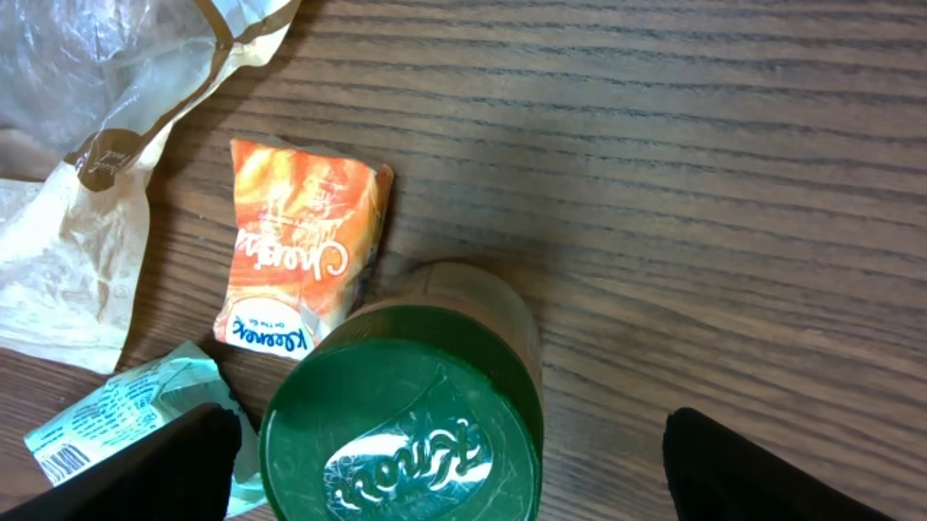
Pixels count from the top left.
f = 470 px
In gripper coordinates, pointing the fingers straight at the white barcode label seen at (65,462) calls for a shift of 17.1 cm left and 9.3 cm down.
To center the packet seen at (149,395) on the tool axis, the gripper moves 11.1 cm left and 4.3 cm down.
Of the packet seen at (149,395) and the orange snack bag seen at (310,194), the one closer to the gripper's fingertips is the orange snack bag.
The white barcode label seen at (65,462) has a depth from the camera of 20.1 cm.
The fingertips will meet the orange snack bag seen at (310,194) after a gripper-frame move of 4.9 cm left, 2.6 cm up and 7.6 cm forward.
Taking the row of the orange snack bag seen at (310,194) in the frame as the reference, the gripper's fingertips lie below it.
